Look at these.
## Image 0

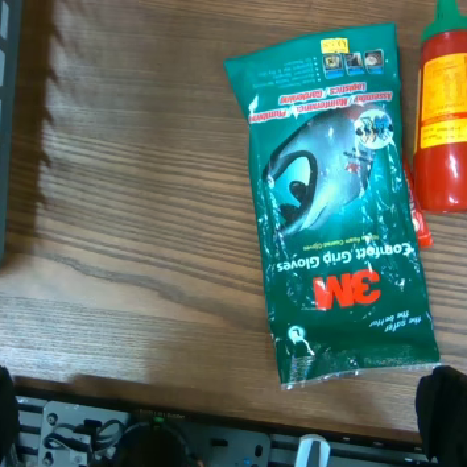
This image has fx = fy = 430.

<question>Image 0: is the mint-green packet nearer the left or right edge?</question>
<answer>right</answer>
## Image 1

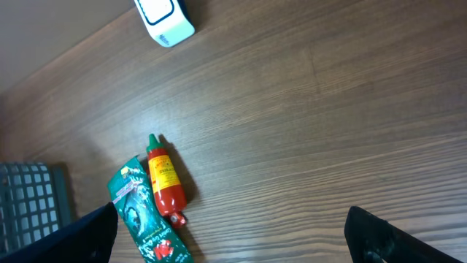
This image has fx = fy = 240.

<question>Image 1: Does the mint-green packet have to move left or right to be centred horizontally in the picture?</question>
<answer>right</answer>
